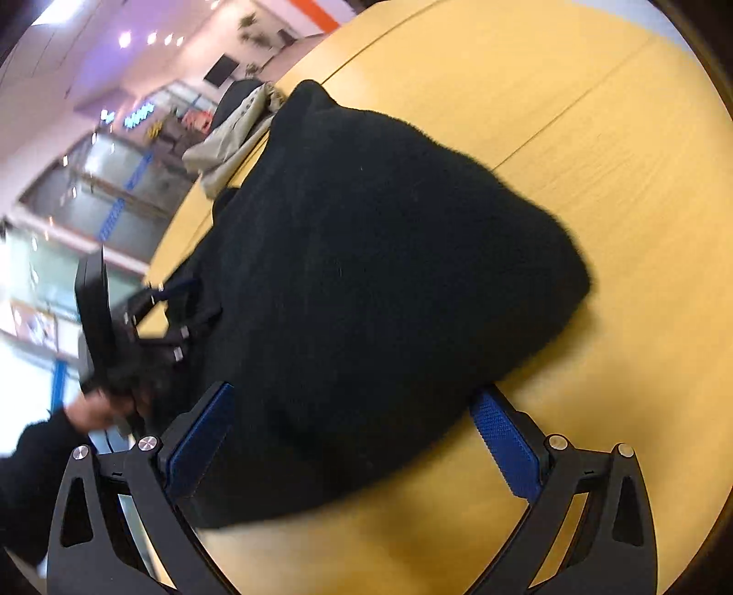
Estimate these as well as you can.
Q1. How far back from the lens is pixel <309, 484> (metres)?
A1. About 0.153 m

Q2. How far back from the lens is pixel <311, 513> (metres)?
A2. About 0.167 m

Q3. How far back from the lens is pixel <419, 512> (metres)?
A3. About 0.126 m

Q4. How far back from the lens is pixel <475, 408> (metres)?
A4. About 0.113 m

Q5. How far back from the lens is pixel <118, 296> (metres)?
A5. About 2.066 m

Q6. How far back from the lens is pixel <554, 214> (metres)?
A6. About 0.127 m

